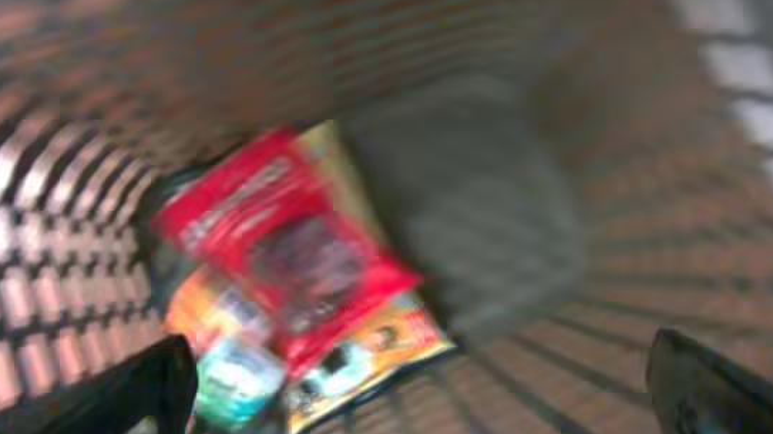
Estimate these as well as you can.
In the photo, does the packet at (255, 221) appear to the left of the hand?
1: No
2: Yes
Answer: 2
How much approach distance remains between the fingertips and the packet at (255, 221)?
1: 460 millimeters
2: 154 millimeters
3: 319 millimeters
4: 222 millimeters
Answer: 4
